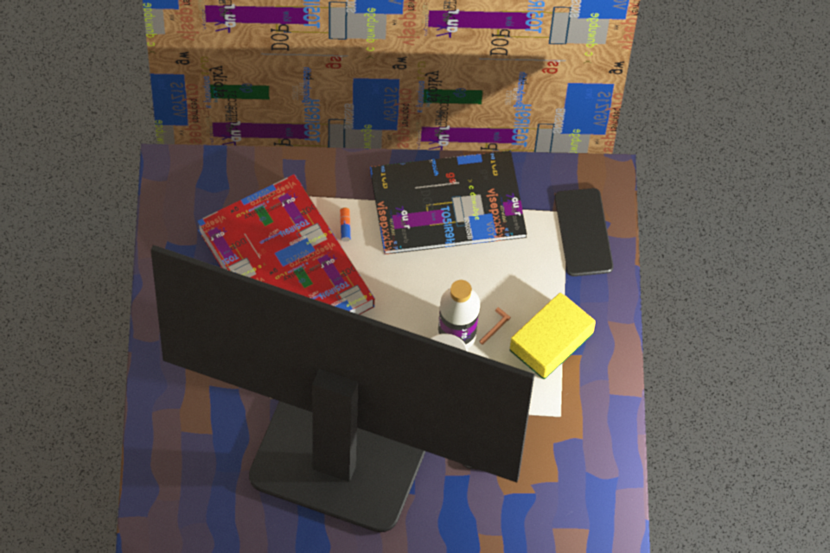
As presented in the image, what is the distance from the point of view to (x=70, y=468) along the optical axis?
4677mm

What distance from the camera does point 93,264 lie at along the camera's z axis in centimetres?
486.2

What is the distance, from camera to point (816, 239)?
4929 mm

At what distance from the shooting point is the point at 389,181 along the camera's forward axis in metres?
4.116

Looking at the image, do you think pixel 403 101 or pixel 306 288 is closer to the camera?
pixel 306 288

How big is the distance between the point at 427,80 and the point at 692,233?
0.709 m

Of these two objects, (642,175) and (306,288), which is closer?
(306,288)

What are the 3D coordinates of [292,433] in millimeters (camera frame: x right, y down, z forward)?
(-172, 221, 3918)

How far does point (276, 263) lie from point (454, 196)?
0.288 m

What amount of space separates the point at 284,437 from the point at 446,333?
0.915ft

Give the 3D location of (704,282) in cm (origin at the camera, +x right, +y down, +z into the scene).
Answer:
(50.6, 1.1, 488.1)

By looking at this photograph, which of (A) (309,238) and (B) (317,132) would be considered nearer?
(A) (309,238)

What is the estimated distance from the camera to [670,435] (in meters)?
4.740

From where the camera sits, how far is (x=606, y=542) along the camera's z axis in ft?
12.689

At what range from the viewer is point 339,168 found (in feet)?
13.578

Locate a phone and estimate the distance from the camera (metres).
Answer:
[584,232], 4.091 metres

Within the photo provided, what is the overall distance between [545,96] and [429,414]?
3.177 ft

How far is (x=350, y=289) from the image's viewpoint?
13.151 ft

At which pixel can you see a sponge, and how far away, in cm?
(552, 335), 397.1 cm
